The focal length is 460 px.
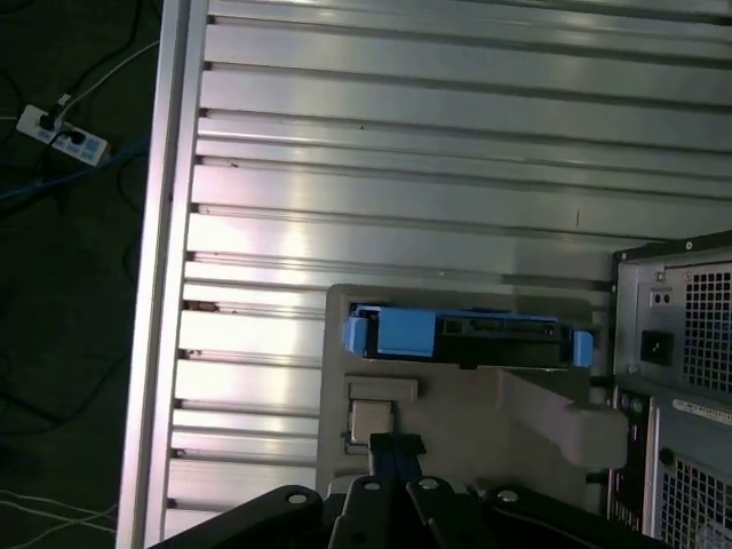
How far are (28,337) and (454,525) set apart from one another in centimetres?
139.2

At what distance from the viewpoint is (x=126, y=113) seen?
1210 mm

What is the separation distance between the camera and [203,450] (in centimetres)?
36.5

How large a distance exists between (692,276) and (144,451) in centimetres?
42.9

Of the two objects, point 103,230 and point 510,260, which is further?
point 103,230

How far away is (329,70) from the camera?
1.246 ft

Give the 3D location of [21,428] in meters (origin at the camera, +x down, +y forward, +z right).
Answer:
(0.383, 1.155, -0.881)

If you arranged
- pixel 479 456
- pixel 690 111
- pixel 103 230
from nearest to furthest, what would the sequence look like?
1. pixel 479 456
2. pixel 690 111
3. pixel 103 230

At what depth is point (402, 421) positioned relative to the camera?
360 millimetres

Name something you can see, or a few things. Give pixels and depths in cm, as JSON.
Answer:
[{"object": "disk", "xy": [458, 334], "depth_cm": 21.7}]

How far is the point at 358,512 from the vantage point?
0.322 feet

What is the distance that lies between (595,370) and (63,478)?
4.337 feet

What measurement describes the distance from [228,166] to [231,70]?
8.2cm

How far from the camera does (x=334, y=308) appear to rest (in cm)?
36.2

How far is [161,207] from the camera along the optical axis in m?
0.37

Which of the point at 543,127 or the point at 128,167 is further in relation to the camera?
the point at 128,167

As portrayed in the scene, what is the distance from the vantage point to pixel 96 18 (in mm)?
1223

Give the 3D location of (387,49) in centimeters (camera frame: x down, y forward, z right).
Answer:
(-19.4, 38.1, 2.0)
